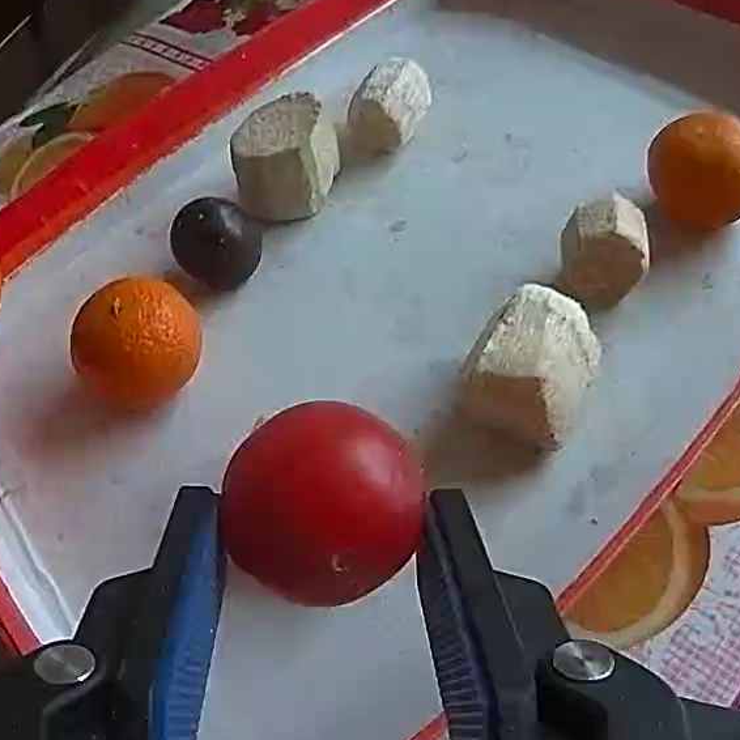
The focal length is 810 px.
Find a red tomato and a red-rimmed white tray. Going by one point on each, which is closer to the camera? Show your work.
Red tomato: pixel (319, 492), depth ≈ 11.1 cm
Red-rimmed white tray: pixel (558, 50), depth ≈ 28.6 cm
Compare the depths: 11.1 < 28.6
Answer: red tomato
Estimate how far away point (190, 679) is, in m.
0.089
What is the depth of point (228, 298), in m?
0.243
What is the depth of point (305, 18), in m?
0.293
